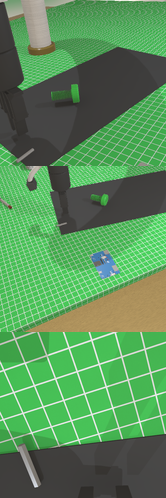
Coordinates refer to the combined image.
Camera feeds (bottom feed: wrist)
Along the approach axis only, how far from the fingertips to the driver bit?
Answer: 0.4 inches.
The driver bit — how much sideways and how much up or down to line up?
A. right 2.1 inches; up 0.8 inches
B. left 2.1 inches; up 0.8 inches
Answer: B
